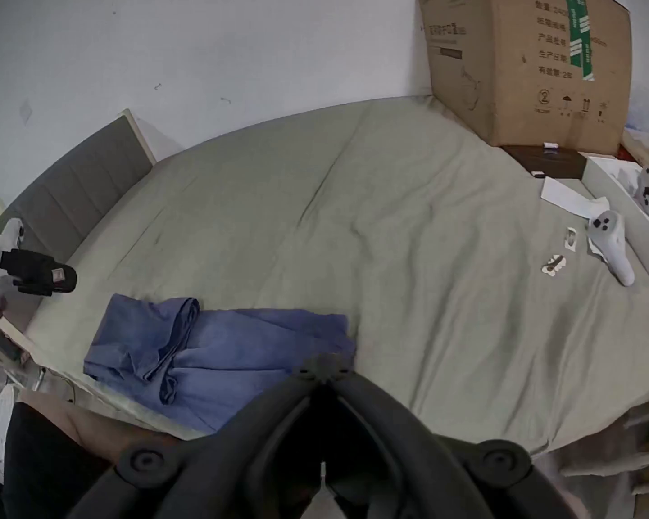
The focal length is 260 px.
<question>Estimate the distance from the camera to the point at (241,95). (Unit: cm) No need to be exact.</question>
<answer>98</answer>
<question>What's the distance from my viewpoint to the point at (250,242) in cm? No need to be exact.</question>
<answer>43</answer>
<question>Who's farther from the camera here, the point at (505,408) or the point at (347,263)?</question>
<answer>point at (347,263)</answer>
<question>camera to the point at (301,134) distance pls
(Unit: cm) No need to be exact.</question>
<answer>79</answer>
